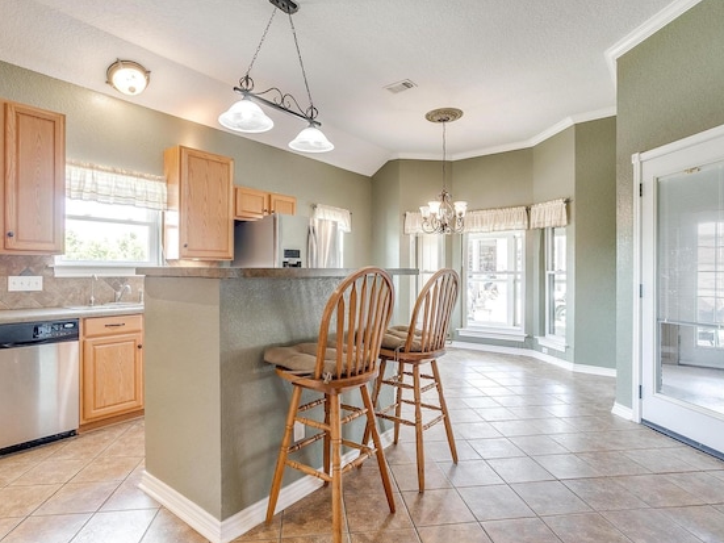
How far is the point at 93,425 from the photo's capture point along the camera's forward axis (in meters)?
2.91

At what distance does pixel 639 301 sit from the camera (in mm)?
3115

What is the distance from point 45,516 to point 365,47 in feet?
12.1

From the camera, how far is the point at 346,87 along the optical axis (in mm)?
3984

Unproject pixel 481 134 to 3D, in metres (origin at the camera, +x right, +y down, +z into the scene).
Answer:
(1.61, -1.84, 5.38)

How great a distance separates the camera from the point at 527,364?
16.7 feet

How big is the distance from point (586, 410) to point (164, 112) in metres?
4.69

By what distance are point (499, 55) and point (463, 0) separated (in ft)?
2.81

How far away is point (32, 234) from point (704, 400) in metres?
4.76

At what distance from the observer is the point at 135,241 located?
3794 mm

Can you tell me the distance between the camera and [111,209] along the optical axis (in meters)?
3.61

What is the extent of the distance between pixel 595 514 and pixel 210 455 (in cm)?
183

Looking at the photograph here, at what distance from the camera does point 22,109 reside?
272 cm

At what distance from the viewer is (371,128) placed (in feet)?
16.9

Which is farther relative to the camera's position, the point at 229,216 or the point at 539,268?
the point at 539,268

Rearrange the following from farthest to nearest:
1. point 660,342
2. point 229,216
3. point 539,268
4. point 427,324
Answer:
1. point 539,268
2. point 229,216
3. point 660,342
4. point 427,324

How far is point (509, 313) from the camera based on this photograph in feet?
19.3

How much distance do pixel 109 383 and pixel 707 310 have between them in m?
4.24

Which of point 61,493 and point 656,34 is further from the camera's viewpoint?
point 656,34

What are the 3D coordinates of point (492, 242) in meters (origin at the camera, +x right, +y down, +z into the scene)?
(1.99, -0.44, 6.09)

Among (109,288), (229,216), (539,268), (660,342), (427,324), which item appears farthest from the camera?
(539,268)

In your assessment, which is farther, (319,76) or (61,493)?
(319,76)

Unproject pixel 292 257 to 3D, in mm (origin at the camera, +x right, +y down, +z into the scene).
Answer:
(-750, -154, 4237)
